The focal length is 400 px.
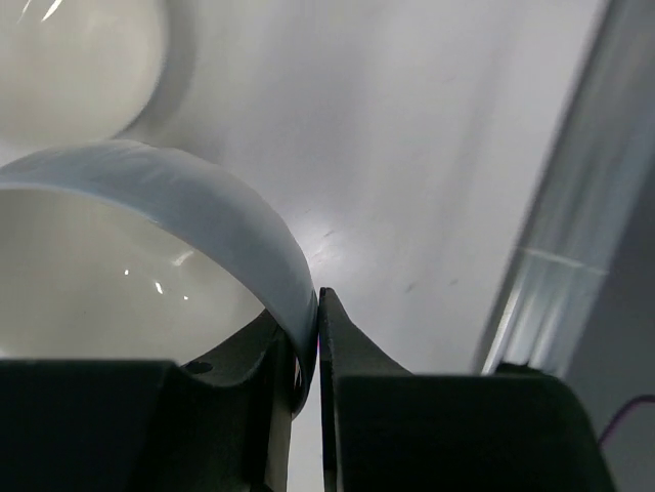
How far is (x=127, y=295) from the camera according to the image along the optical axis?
0.153 m

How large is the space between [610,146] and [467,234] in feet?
0.525

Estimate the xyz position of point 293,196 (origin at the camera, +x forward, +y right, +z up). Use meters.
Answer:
(0.293, -0.024, 0.038)

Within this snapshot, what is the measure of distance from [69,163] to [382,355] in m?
0.084

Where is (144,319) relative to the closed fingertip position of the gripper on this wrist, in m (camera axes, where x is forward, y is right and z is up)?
(0.006, -0.065, -0.010)

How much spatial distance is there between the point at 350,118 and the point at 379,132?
0.025m

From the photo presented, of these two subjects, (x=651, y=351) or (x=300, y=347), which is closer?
(x=300, y=347)

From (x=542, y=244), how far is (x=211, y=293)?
1.027 feet

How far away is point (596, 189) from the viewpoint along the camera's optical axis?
14.16 inches

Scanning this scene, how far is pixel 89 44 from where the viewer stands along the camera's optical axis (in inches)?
9.64

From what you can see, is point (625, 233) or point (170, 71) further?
point (625, 233)

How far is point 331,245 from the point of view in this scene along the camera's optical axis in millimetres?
307

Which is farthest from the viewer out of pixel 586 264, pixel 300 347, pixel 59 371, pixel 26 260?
pixel 586 264

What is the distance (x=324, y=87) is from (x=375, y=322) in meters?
0.184

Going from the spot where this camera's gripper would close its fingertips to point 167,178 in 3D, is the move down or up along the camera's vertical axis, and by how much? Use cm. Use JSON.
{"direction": "up", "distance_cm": 3.4}

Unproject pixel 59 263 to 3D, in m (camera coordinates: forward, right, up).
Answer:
(0.138, -0.092, -0.005)

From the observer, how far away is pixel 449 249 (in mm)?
333

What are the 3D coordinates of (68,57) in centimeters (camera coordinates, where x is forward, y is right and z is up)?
(24.2, -15.8, 11.7)

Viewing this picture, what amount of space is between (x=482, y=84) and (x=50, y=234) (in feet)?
1.015

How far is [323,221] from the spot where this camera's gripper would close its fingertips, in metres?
0.158

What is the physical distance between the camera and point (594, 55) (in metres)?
0.336

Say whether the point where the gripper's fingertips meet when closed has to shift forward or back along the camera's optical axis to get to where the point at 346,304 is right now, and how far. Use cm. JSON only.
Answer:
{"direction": "forward", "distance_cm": 16.9}

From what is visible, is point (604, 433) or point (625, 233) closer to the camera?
point (625, 233)

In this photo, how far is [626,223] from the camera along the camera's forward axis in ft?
1.231

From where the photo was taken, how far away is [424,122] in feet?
1.012

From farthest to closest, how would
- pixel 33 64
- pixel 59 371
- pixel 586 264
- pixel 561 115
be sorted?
pixel 586 264, pixel 561 115, pixel 33 64, pixel 59 371

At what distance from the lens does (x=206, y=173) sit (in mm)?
107
